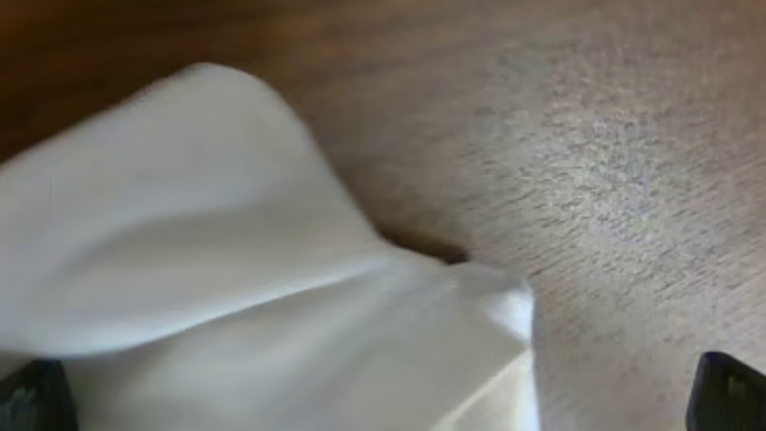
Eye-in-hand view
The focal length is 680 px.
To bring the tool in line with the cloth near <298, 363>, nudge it left.
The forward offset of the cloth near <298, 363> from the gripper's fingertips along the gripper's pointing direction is 0.025 meters.
